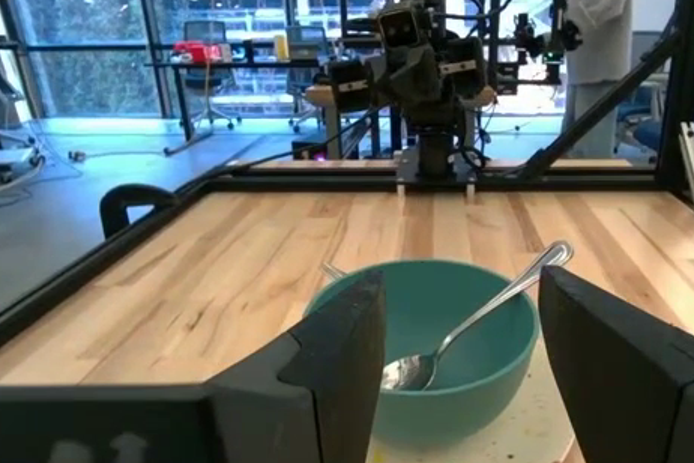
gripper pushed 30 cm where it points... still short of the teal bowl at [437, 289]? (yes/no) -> No.
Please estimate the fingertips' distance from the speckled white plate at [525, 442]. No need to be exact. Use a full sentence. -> The Euclidean distance from the gripper fingertips to the speckled white plate at [525, 442] is 24 cm.
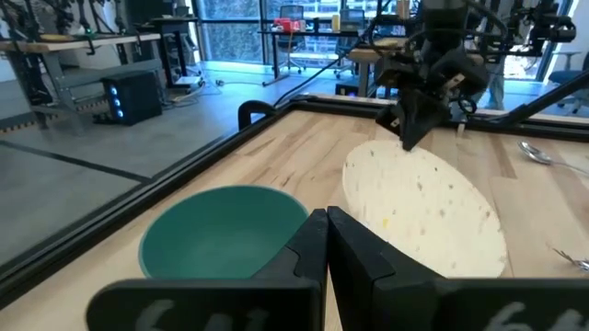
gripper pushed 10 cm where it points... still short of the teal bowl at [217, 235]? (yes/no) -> Yes.
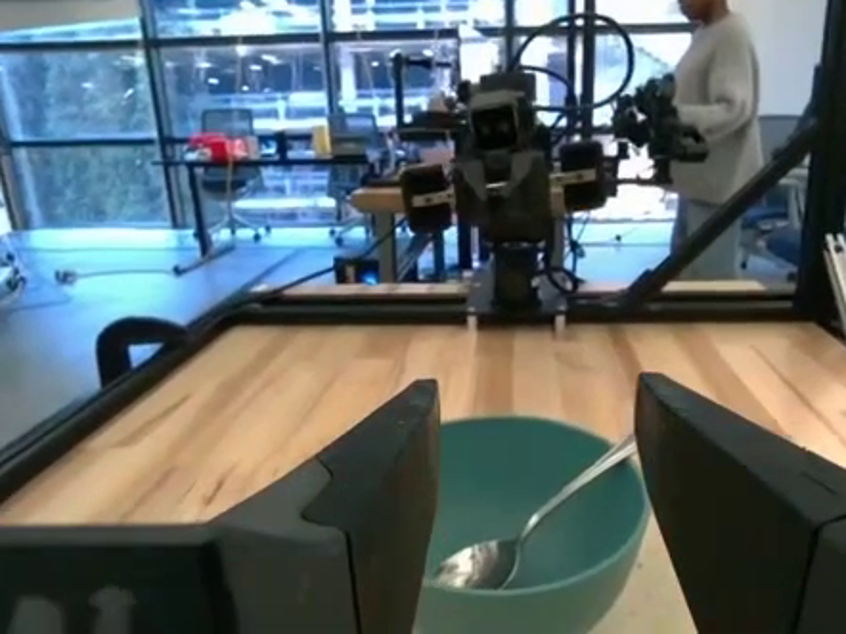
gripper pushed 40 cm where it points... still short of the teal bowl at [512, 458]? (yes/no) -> No.
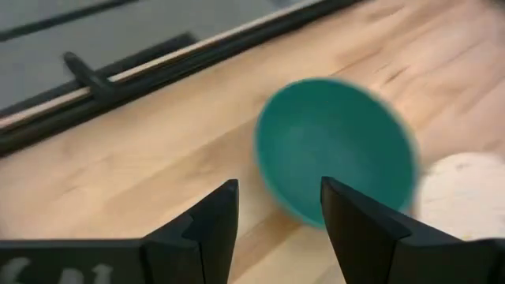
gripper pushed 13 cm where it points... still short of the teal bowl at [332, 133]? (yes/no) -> Yes.
